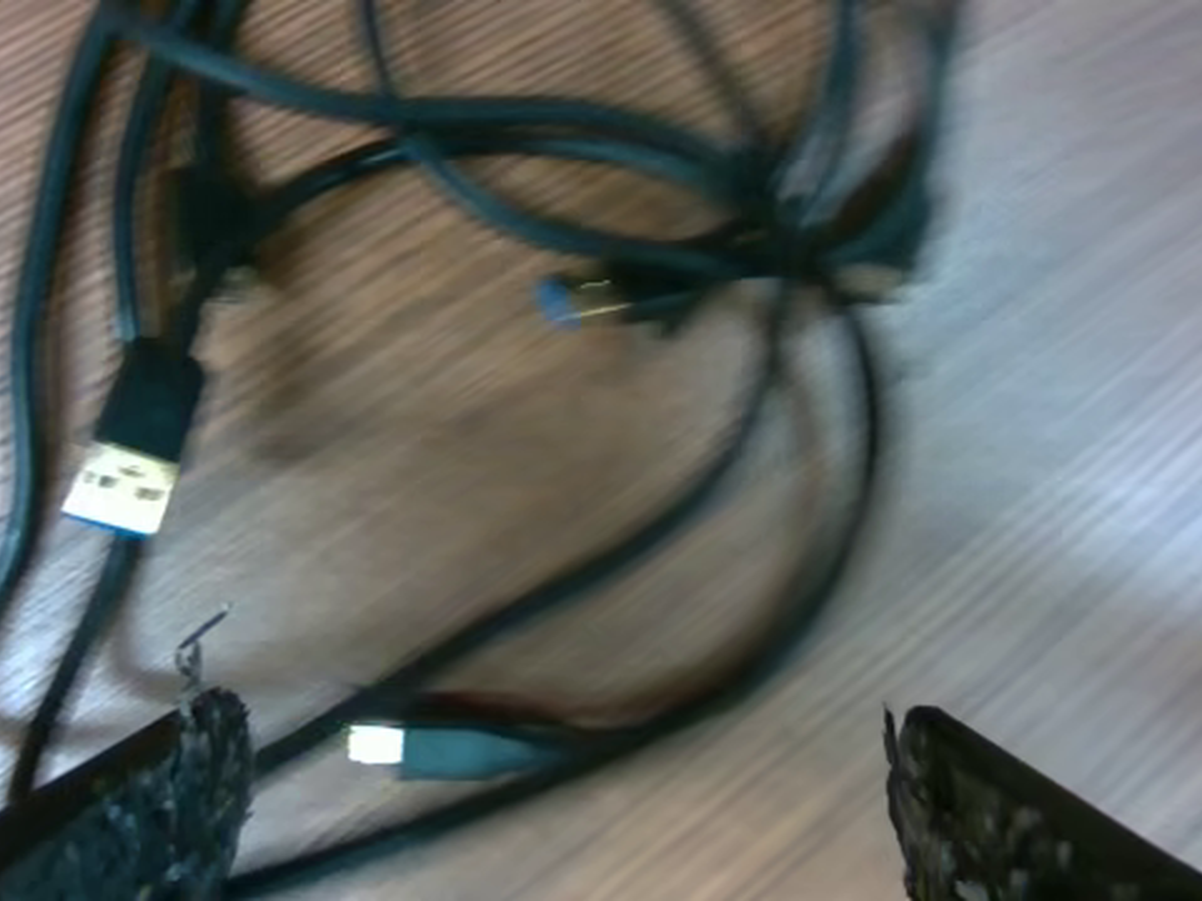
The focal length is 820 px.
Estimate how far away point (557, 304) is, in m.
0.182
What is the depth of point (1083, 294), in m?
0.216
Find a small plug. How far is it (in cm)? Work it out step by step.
Position in the image: (121, 489)
Endpoints: (107, 525), (175, 353)
Apparent span = sqrt((175 - 107)**2 + (525 - 353)**2) = 185 px
True span ~ 3.0 cm
Depth = focal length * true span / apparent span = 820 * 3.0 / 185 = 13.3 cm
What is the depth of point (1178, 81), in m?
0.223
